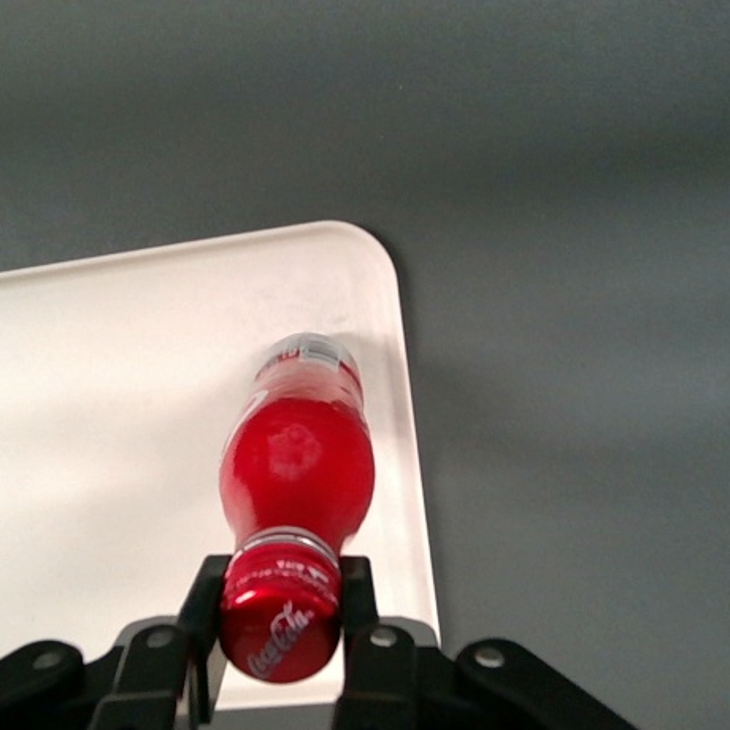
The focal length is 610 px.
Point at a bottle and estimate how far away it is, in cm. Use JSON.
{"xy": [297, 475], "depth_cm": 16.3}
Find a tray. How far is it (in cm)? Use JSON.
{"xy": [15, 432], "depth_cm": 34.6}
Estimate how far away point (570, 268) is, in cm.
31.0
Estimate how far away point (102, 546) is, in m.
0.352
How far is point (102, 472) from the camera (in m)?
0.345
